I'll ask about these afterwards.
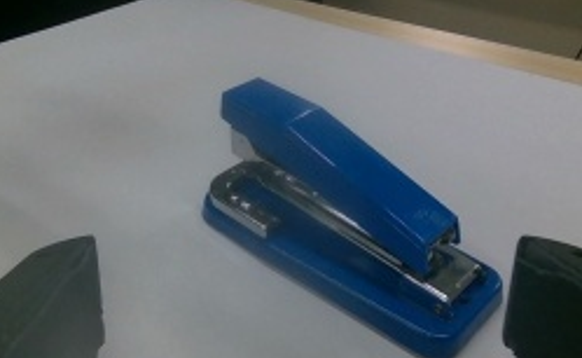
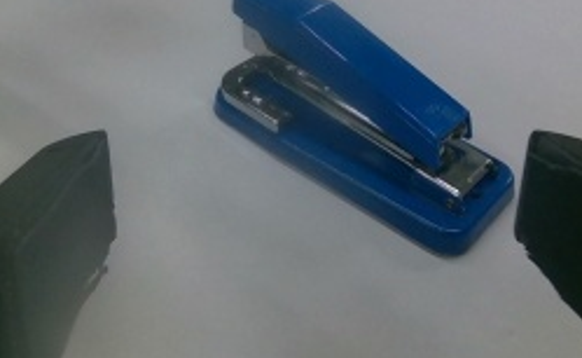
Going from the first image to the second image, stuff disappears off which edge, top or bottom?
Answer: Top.
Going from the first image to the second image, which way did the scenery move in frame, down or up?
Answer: Up.
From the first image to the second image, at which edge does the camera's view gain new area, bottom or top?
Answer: Bottom.
